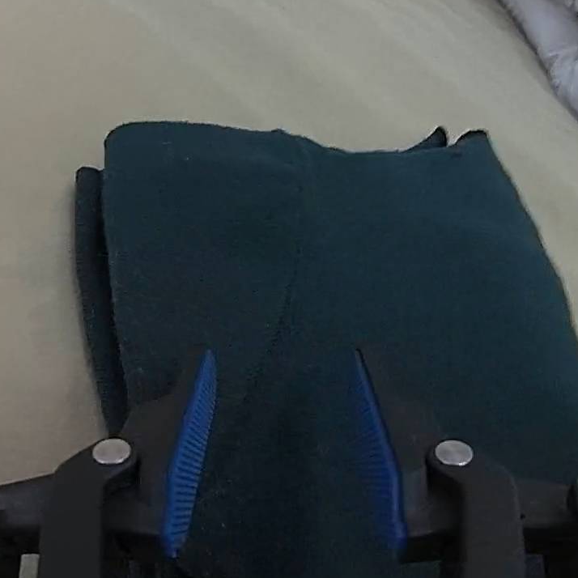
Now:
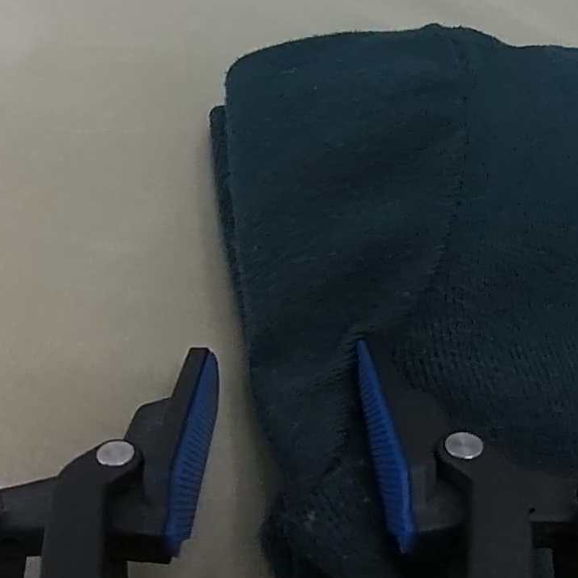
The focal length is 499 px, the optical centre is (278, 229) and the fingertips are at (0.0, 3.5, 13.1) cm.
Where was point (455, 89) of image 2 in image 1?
[293, 180]
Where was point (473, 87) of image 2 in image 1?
[308, 181]
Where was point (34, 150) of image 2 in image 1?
out of view
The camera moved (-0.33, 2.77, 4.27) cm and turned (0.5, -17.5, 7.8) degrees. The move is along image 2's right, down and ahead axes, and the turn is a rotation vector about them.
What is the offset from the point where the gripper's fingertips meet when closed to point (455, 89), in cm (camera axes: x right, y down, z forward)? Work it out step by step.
In image 1: (293, 180)
Lens distortion: too large to triangulate
Depth by eye ≈ 15.4 cm
Right of the camera ≈ 5.9 cm
Down from the camera ≈ -4.7 cm
From the fingertips = (right, down, depth) - fingertips = (5.9, -4.7, 15.4) - (0.0, 3.5, 13.1) = (5.9, -8.2, 2.3) cm
Would the fingertips close on that exact spot? no
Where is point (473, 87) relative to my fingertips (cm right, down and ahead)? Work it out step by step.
In image 1: (308, 181)
Lens distortion: too large to triangulate
Depth by eye ≈ 15.5 cm
Right of the camera ≈ 6.6 cm
Down from the camera ≈ -4.8 cm
From the fingertips = (right, down, depth) - fingertips = (6.6, -4.8, 15.5) - (0.0, 3.5, 13.1) = (6.6, -8.3, 2.4) cm
Would the fingertips close on that exact spot? no
